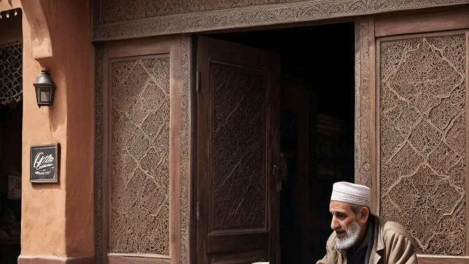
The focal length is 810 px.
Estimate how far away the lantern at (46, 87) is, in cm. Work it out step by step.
Endpoints: (42, 67), (50, 106)
Physical span: about 30.8 cm
Apparent span = sqrt((50 - 42)^2 + (106 - 67)^2) = 40 px
Distance from the camera = focal length * physical span / apparent span = 810 * 30.8 / 40 = 623.7 cm
